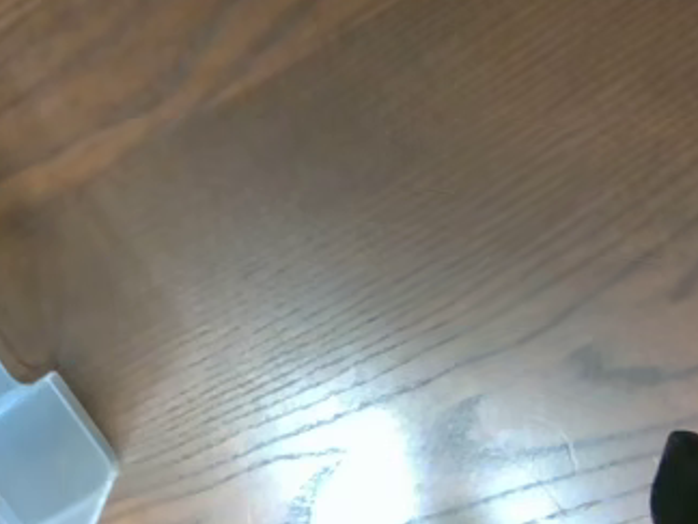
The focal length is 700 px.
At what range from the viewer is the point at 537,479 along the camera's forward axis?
35.2cm

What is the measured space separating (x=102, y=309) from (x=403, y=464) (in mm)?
168

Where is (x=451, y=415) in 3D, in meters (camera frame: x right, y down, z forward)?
(0.049, 0.074, 0.346)

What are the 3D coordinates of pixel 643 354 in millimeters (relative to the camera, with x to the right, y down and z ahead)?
(136, 43, 334)

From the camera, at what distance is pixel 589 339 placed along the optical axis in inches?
13.14

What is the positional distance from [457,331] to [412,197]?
0.221 feet

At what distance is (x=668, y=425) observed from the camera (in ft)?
1.124

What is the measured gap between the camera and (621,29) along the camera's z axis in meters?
0.299

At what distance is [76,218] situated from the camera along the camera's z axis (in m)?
0.329

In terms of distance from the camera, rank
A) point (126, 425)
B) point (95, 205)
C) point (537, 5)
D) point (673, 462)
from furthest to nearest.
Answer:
1. point (126, 425)
2. point (95, 205)
3. point (537, 5)
4. point (673, 462)

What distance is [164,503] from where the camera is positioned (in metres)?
0.365

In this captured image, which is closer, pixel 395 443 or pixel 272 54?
pixel 272 54

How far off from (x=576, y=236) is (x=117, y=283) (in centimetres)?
21.7

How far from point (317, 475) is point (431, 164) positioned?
16.5 cm

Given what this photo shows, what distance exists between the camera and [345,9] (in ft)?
0.987

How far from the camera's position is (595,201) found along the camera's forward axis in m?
0.318

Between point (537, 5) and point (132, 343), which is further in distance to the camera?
point (132, 343)

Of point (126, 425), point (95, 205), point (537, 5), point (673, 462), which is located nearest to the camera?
point (673, 462)

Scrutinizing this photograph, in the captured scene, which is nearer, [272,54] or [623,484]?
[272,54]

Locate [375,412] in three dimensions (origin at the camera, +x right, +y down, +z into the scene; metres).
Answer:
(0.013, 0.073, 0.347)

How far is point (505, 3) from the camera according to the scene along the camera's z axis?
298 millimetres

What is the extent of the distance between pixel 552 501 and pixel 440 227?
0.149m

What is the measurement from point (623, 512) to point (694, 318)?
103 millimetres
